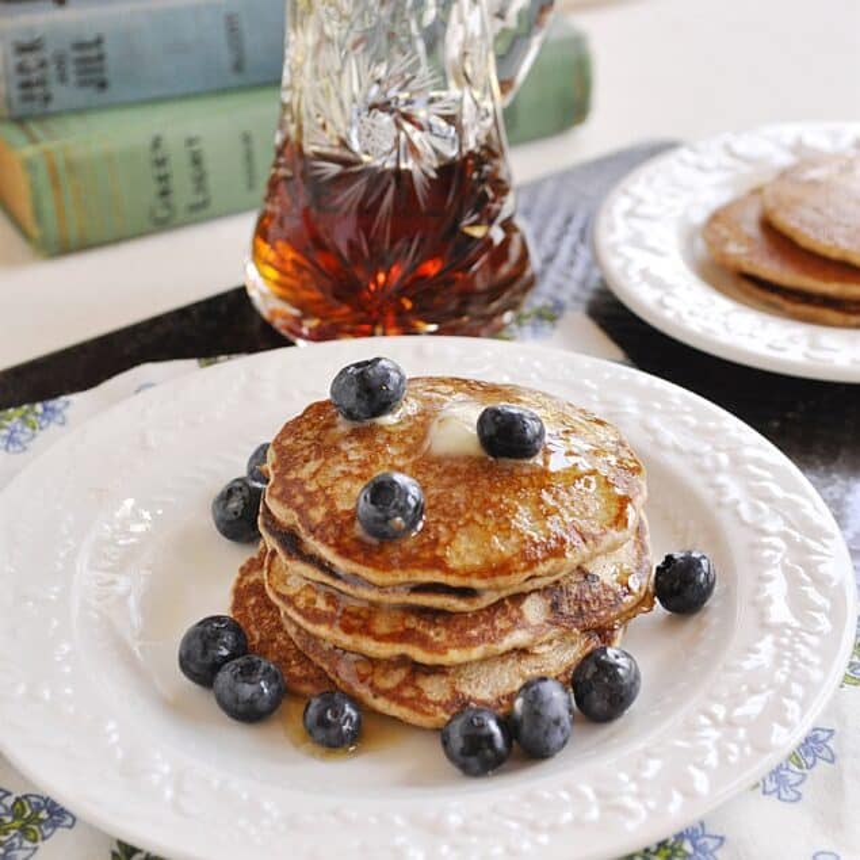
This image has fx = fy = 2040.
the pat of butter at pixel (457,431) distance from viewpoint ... 49.8cm
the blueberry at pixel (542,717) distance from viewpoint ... 45.8cm
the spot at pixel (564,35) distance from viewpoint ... 85.0cm
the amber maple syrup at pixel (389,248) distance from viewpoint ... 62.8cm
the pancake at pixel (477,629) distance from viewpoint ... 47.2cm
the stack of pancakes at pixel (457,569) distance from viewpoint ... 46.8cm
